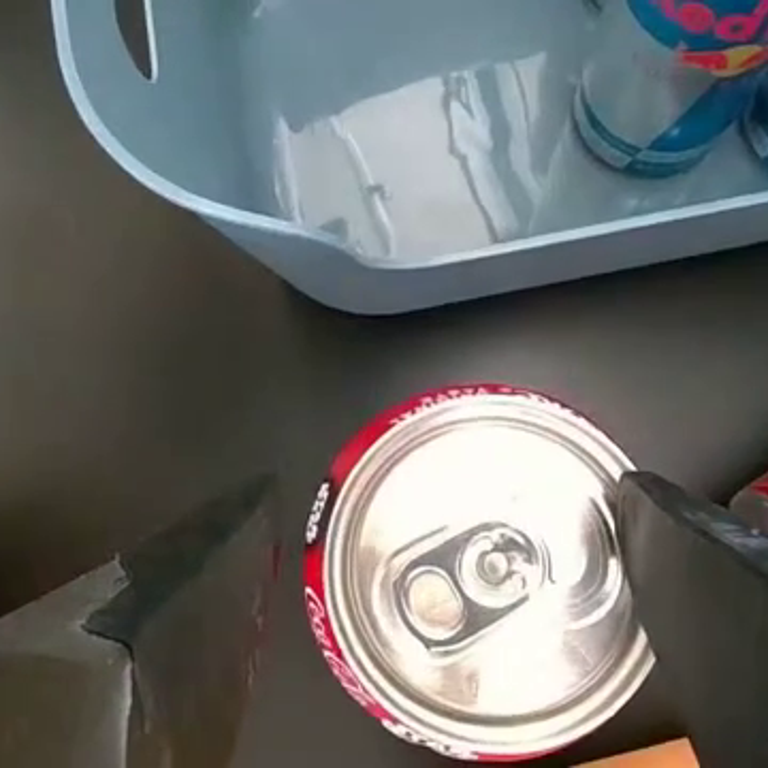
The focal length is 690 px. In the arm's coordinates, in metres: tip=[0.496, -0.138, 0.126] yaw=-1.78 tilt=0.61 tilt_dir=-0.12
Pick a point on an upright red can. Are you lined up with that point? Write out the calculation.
Upright red can: at (478, 566)
Where the gripper would land, going straight down: (450, 506)
Error right in the image ≈ 0.004 m
Error up in the image ≈ -0.009 m
Image right, in the arm's axes = (cos(yaw), sin(yaw)) = (cos(-1.78), sin(-1.78)) = (-0.208, -0.978)
Image up, in the arm's axes = (-sin(yaw), cos(yaw)) = (0.978, -0.208)
Move = error right * image right + error up * image up = 0.004 * (-0.208, -0.978) + (-0.009) * (0.978, -0.208) = (-0.010, -0.002) m
New position = tip + move = (0.496, -0.138) + (-0.010, -0.002) = (0.486, -0.140) m
Distance to move = sqrt((-0.010)^2 + (-0.002)^2) = 0.010 m
Lined up (within 0.02 m)? 0.010 < 0.02, so yes
